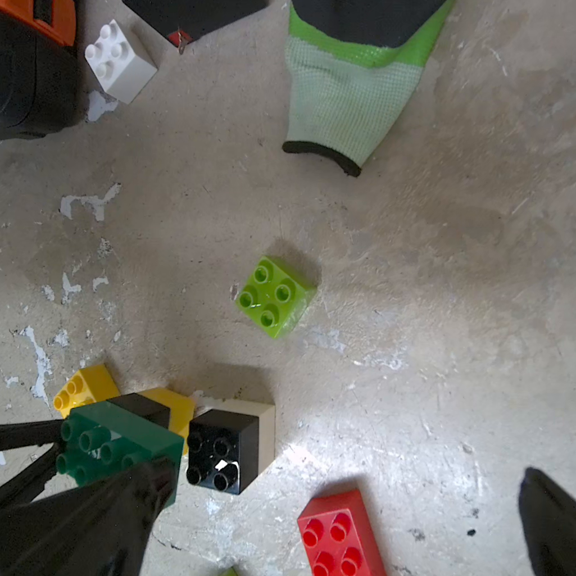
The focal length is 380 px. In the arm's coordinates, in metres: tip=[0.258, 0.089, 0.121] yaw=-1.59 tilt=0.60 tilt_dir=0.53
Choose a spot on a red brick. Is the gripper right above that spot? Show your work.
Red brick: at (344, 554)
Going straight down, the gripper lands at: (402, 387)
Error right in the image ~ -0.027 m
Error up in the image ~ -0.078 m
Image right, in the arm's axes = (cos(yaw), sin(yaw)) = (cos(-1.59), sin(-1.59)) = (-0.019, -1.000)
Image up, in the arm's axes = (-sin(yaw), cos(yaw)) = (1.000, -0.019)
Move = error right * image right + error up * image up = -0.027 * (-0.019, -1.000) + (-0.078) * (1.000, -0.019) = (-0.077, 0.028) m
Target = tip + move = (0.258, 0.089) + (-0.077, 0.028) = (0.181, 0.117) m
Length of the move = sqrt((-0.077)**2 + 0.028**2) = 0.082 m
Lined up (within 0.02 m)? 0.082 >= 0.02, so no
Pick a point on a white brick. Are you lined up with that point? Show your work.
White brick: at (119, 59)
Going straight down, the gripper lands at: (402, 387)
Error right in the image ~ -0.177 m
Error up in the image ~ 0.186 m
Image right, in the arm's axes = (cos(yaw), sin(yaw)) = (cos(-1.59), sin(-1.59)) = (-0.019, -1.000)
Image up, in the arm's axes = (-sin(yaw), cos(yaw)) = (1.000, -0.019)
Move = error right * image right + error up * image up = -0.177 * (-0.019, -1.000) + 0.186 * (1.000, -0.019) = (0.189, 0.173) m
Target = tip + move = (0.258, 0.089) + (0.189, 0.173) = (0.447, 0.262) m
Length of the move = sqrt(0.189**2 + 0.173**2) = 0.256 m
Lined up (within 0.02 m)? 0.256 >= 0.02, so no
